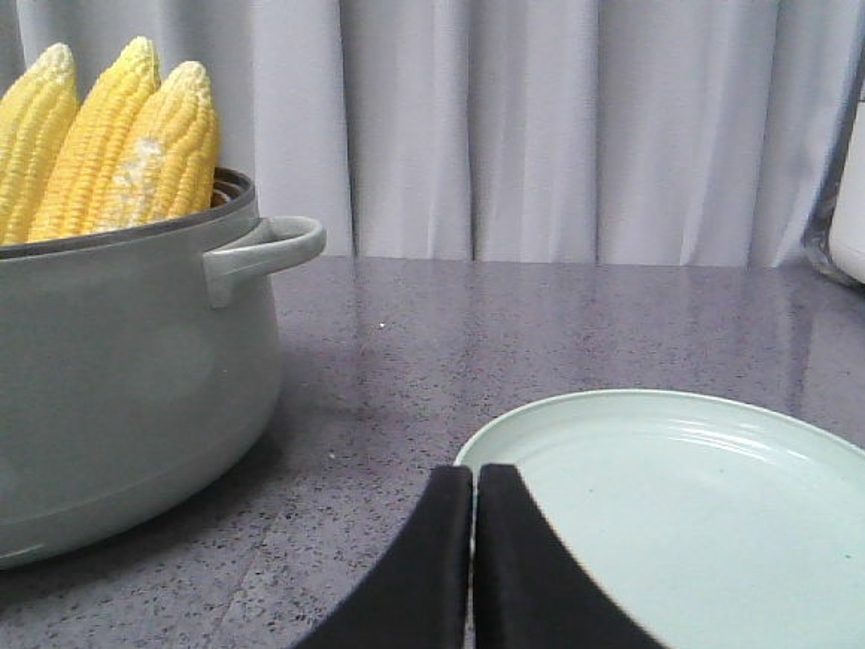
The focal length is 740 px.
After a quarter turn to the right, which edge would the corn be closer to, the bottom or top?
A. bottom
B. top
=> B.
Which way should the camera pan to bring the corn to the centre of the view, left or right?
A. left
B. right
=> A.
